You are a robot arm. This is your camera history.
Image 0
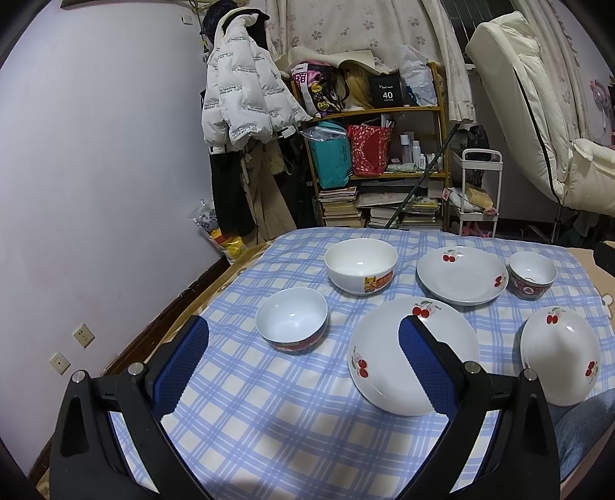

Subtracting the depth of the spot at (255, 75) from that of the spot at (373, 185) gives 34.9 centimetres.
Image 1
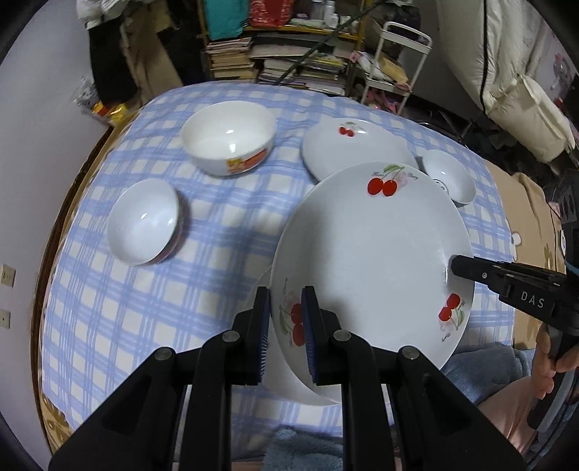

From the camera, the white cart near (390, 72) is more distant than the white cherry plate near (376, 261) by 44.6 centimetres.
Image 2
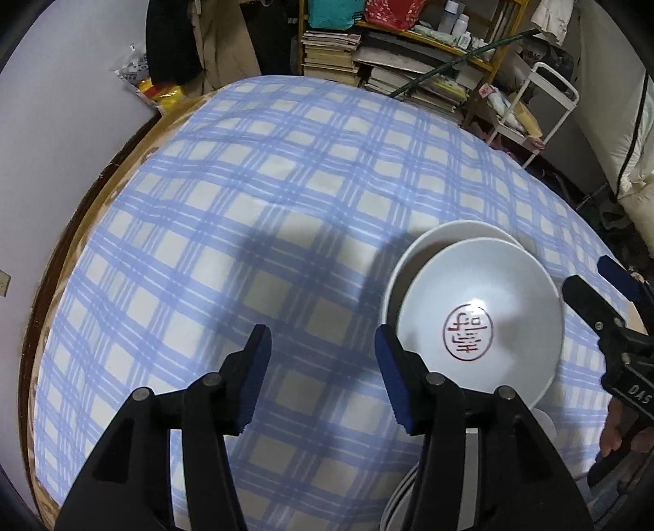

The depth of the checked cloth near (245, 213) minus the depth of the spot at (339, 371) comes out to 3.4 centimetres.
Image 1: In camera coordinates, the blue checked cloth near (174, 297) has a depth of 24.5 centimetres.
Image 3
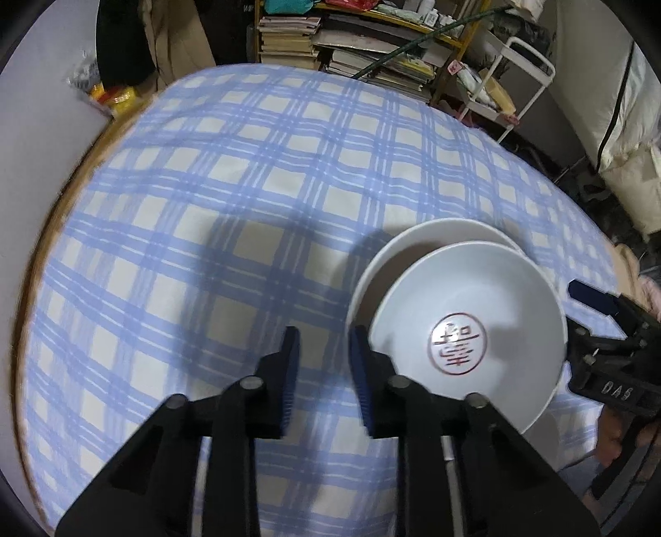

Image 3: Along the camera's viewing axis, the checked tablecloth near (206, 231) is 16.9 centimetres out.
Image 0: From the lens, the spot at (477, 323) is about 28.7 centimetres away.
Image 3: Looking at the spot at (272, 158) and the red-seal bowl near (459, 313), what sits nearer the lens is the red-seal bowl near (459, 313).
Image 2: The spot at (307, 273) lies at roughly 19.1 centimetres from the camera.
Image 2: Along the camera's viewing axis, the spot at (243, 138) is 24.5 centimetres out.
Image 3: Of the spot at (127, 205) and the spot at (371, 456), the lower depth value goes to the spot at (371, 456).
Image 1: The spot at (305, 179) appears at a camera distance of 30.7 centimetres.
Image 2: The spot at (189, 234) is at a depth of 19.6 centimetres.
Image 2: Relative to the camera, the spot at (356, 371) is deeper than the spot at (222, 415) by 11.0 centimetres.
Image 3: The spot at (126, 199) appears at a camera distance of 17.3 centimetres.
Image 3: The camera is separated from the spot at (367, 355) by 9.8 centimetres.
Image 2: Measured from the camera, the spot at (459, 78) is 63.4 centimetres away.
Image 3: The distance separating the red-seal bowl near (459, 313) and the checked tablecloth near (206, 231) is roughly 18.4 centimetres.
